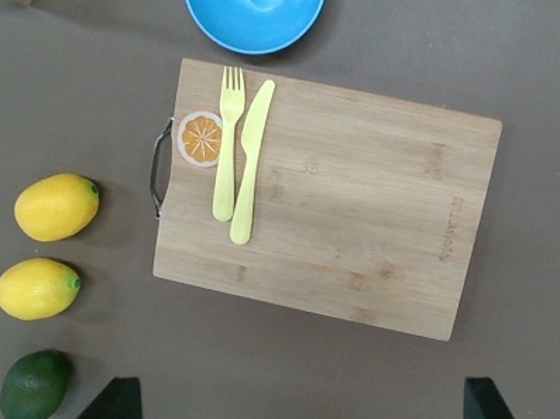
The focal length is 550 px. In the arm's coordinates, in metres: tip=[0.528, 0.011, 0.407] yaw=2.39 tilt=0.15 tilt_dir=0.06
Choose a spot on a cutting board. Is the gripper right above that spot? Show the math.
Cutting board: at (373, 182)
Where the gripper would land: (368, 168)
Gap right in the image ≈ 0.004 m
Gap up in the image ≈ -0.015 m
Image right, in the arm's axes = (cos(yaw), sin(yaw)) = (cos(2.39), sin(2.39)) = (-0.731, 0.683)
Image up, in the arm's axes = (-sin(yaw), cos(yaw)) = (-0.683, -0.731)
Move = gap right * image right + gap up * image up = 0.004 * (-0.731, 0.683) + (-0.015) * (-0.683, -0.731) = (0.007, 0.014) m
Goal = tip + move = (0.528, 0.011) + (0.007, 0.014) = (0.535, 0.025) m
Length of the move = sqrt(0.007^2 + 0.014^2) = 0.016 m
Lined up (within 0.02 m)? 0.016 < 0.02, so yes
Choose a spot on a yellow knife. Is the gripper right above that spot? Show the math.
Yellow knife: at (254, 126)
Where the gripper would land: (368, 168)
Gap right in the image ≈ -0.114 m
Gap up in the image ≈ 0.044 m
Image right, in the arm's axes = (cos(yaw), sin(yaw)) = (cos(2.39), sin(2.39)) = (-0.731, 0.683)
Image up, in the arm's axes = (-sin(yaw), cos(yaw)) = (-0.683, -0.731)
Move = gap right * image right + gap up * image up = -0.114 * (-0.731, 0.683) + 0.044 * (-0.683, -0.731) = (0.053, -0.110) m
Goal = tip + move = (0.528, 0.011) + (0.053, -0.110) = (0.581, -0.099) m
Length of the move = sqrt(0.053^2 + (-0.110)^2) = 0.122 m
Lined up (within 0.02 m)? 0.122 >= 0.02, so no
